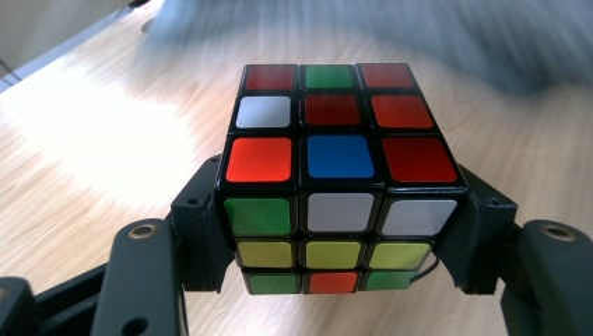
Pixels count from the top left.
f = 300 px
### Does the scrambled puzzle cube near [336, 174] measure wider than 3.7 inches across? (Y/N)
N

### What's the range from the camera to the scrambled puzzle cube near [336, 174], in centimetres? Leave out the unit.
7.8

